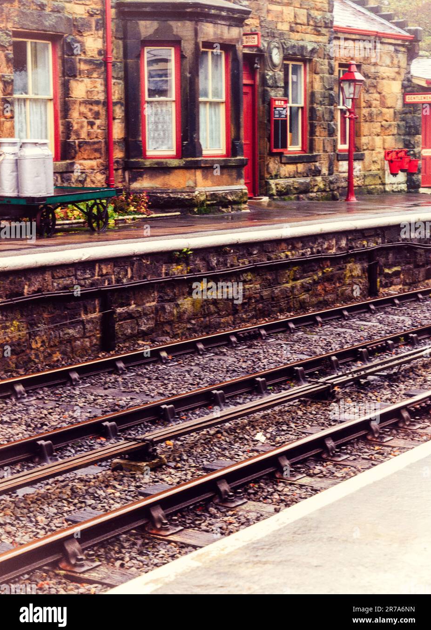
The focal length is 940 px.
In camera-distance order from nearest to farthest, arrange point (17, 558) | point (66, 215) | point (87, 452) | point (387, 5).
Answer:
point (17, 558), point (87, 452), point (66, 215), point (387, 5)

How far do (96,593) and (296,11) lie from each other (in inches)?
670

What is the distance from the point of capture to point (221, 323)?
488 inches

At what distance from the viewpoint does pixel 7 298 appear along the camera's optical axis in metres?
9.71

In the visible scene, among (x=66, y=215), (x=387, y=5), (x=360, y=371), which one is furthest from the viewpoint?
(x=387, y=5)

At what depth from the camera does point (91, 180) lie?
15.3 meters

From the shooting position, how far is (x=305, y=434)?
7.56 meters

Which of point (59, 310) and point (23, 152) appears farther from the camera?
point (23, 152)

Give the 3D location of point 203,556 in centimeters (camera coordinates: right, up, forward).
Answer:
(-6, -120, 471)

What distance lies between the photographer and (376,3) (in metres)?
46.0

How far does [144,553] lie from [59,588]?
62 cm

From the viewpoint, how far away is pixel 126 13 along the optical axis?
15679mm

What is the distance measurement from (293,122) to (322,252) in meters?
6.79

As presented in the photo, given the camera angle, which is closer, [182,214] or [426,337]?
[426,337]

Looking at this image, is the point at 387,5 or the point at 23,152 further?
the point at 387,5

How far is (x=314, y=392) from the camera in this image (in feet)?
28.1

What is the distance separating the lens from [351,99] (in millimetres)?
19813

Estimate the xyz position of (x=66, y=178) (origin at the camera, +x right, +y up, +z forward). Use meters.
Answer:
(-2.35, 2.15, 14.87)

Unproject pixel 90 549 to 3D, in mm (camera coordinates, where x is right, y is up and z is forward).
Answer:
(-690, -1298, 5215)

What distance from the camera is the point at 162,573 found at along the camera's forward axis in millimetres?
4492

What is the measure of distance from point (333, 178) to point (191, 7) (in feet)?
21.5

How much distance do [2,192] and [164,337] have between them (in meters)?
3.01

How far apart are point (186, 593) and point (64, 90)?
1174 cm
